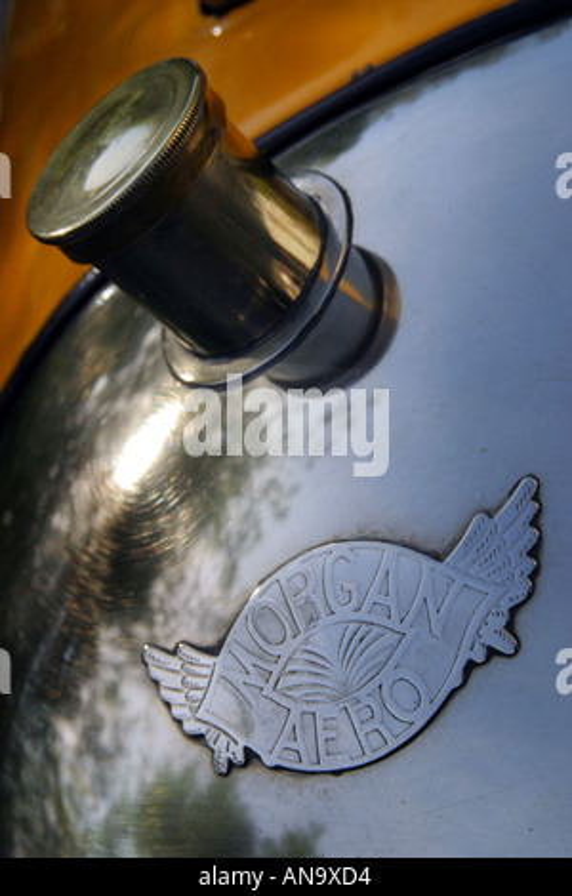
Input: What is the distance between the camera and the morgan aero badge at <353, 645>?
Options: 116 mm | 59 mm | 447 mm | 228 mm
Output: 447 mm
Input: What is the distance between the camera and the point at <115, 252>?
Options: 429 mm | 2074 mm | 943 mm | 4559 mm
Output: 429 mm
Input: What is the distance between the camera and the knurled cap top at <119, 162>?
Options: 860 mm | 431 mm
Output: 431 mm
Input: What is the distance between the camera and the point at <508, 677>?
Options: 424 mm | 754 mm | 1340 mm
Output: 424 mm
Input: What is the distance between the camera and the point at <210, 208>?
Options: 2043 mm | 433 mm | 941 mm | 4440 mm
Output: 433 mm
